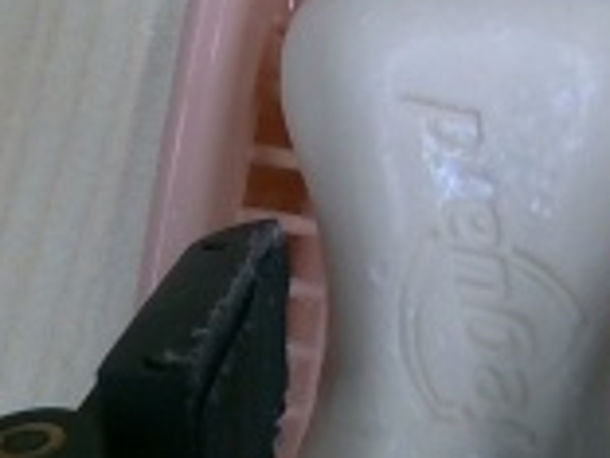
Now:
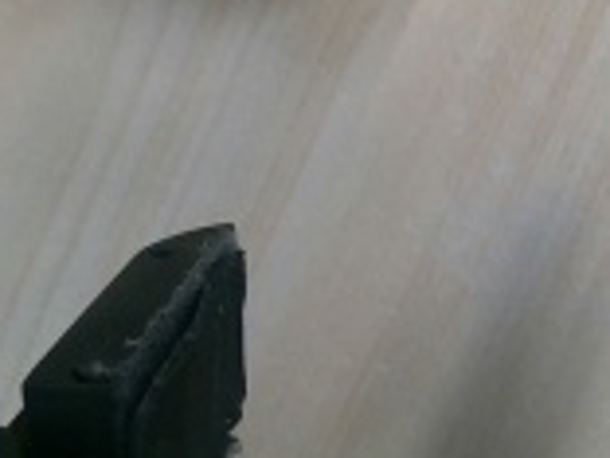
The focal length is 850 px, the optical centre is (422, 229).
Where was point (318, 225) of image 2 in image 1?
out of view
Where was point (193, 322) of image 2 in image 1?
on the gripper
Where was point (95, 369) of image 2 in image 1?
on the gripper
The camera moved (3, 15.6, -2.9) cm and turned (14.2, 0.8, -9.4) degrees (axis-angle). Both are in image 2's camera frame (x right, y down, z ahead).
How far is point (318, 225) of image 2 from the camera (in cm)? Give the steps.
In image 1: out of view, so can't triangulate
Depth by eye ≈ 15.4 cm
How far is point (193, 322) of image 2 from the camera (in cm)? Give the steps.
In image 1: it moves with the camera, so can't triangulate
Depth by eye ≈ 8.2 cm
